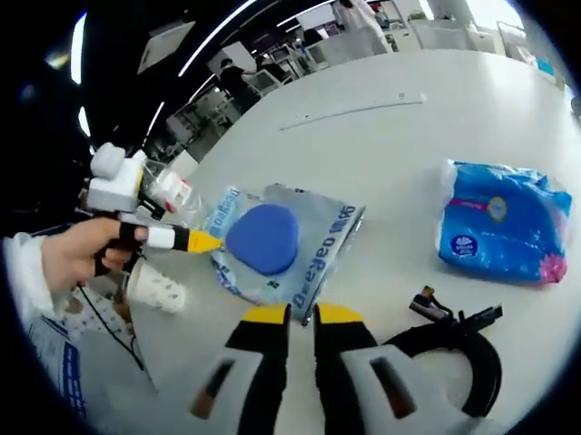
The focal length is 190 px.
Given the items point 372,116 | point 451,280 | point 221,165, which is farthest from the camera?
point 221,165

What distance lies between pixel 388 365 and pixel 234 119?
14.818ft

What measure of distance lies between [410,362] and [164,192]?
0.317 metres

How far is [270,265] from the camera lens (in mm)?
169

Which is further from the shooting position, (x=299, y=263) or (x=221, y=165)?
(x=221, y=165)

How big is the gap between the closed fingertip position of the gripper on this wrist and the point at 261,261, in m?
0.070

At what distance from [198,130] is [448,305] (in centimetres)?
596.3

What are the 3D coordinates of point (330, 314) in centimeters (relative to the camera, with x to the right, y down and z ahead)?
(1.8, 5.2, 9.4)

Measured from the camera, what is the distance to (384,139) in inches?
8.02

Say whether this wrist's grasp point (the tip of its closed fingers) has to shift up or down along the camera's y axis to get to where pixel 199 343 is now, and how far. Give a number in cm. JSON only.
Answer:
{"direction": "down", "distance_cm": 8.9}

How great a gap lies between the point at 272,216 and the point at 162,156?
19.754 feet

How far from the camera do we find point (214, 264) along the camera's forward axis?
222mm

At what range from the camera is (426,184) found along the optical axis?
0.142 m

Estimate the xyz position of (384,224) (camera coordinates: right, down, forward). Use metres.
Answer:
(0.071, 0.003, 0.146)

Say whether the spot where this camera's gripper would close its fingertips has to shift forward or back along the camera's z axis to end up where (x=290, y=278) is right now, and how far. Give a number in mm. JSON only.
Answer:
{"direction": "forward", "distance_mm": 26}

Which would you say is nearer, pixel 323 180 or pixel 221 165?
pixel 323 180

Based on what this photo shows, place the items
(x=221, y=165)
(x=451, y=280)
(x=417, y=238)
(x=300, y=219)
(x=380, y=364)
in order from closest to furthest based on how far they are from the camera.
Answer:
(x=380, y=364) < (x=451, y=280) < (x=417, y=238) < (x=300, y=219) < (x=221, y=165)

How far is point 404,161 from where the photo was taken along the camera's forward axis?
0.169 meters

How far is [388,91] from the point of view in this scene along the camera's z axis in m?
0.273

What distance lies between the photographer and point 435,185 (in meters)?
0.136

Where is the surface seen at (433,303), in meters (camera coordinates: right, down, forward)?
(0.079, 0.049, 0.084)

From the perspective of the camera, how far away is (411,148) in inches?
6.84

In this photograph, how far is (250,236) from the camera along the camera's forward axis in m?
0.206

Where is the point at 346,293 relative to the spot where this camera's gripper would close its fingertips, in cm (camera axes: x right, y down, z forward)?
(2.4, -0.1, 0.3)

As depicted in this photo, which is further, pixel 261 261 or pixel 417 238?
pixel 261 261

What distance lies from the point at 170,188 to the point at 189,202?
4.0 centimetres

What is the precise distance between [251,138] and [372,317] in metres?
0.492
